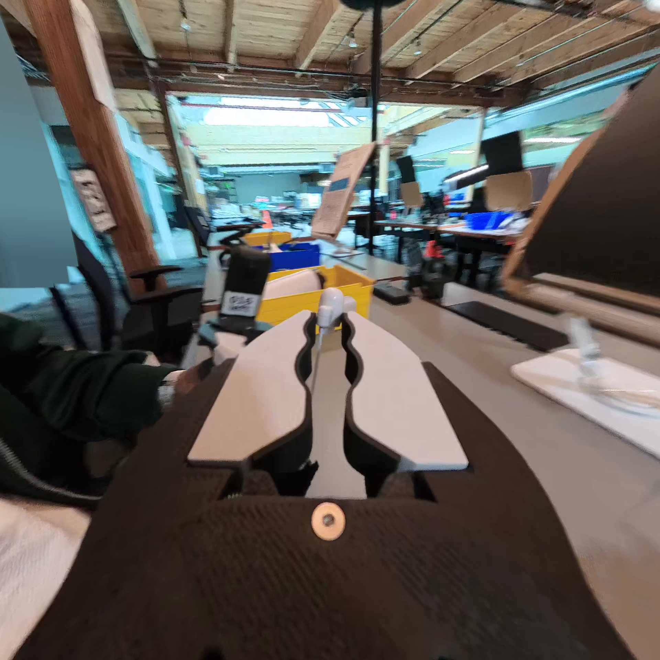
Query: Say the depth of point (643, 537). Measure in meters. No need to be exact.
Result: 0.23 m.
Query: Point (183, 327): less than 0.7 m from camera? Answer yes or no.
Result: No.
Query: Is point (62, 553) nearer to the camera than point (198, 90), or the other way round?
Result: Point (62, 553).
Query: camera to point (25, 15) longer than camera to point (193, 398)? Answer yes or no.
Result: Yes.
Query: is the camera less than 0.4 m away from point (265, 296)
Answer yes or no.
Result: No.
